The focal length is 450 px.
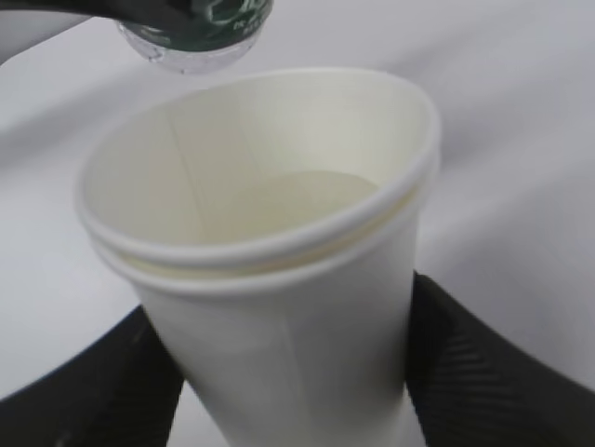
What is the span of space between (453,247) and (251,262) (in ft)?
0.49

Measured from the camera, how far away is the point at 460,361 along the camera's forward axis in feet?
0.27

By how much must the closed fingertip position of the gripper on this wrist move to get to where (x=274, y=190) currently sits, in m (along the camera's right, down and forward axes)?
(-0.006, -0.030, 0.009)

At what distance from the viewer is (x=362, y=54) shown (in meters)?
0.33

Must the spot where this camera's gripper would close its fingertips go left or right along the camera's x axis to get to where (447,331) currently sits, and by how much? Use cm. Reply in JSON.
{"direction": "right", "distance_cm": 3.0}

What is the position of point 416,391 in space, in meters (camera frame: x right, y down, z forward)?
(0.027, 0.043, 0.107)

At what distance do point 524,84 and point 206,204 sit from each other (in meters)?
0.21

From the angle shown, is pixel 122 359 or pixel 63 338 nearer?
pixel 122 359

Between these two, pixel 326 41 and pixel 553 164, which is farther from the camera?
pixel 326 41

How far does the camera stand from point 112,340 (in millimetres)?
86

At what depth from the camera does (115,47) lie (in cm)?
50.4

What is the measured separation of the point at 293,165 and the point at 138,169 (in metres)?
0.04

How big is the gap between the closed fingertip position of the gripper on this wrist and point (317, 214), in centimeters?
2.5

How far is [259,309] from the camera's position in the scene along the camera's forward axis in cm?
7.1

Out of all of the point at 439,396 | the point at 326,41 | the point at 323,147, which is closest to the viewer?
the point at 439,396

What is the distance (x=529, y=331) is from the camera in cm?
16.5

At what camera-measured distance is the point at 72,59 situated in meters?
0.52

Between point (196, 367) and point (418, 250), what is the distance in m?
0.13

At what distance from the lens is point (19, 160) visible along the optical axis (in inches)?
15.36

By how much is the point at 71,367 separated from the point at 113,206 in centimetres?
3.3

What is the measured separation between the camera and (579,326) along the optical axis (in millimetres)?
161

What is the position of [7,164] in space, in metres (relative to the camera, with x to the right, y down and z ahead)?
(-0.249, -0.036, 0.393)

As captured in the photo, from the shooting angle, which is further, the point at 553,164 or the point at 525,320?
the point at 553,164

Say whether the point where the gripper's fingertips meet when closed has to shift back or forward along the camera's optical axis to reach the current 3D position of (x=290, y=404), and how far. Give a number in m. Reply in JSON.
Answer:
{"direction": "back", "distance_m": 0.029}

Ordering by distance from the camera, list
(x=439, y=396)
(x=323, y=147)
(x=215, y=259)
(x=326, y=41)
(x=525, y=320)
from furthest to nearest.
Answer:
1. (x=326, y=41)
2. (x=525, y=320)
3. (x=323, y=147)
4. (x=439, y=396)
5. (x=215, y=259)

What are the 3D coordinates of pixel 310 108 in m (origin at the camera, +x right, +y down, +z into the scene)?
(0.003, -0.025, 0.118)

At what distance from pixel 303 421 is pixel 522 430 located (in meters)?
0.05
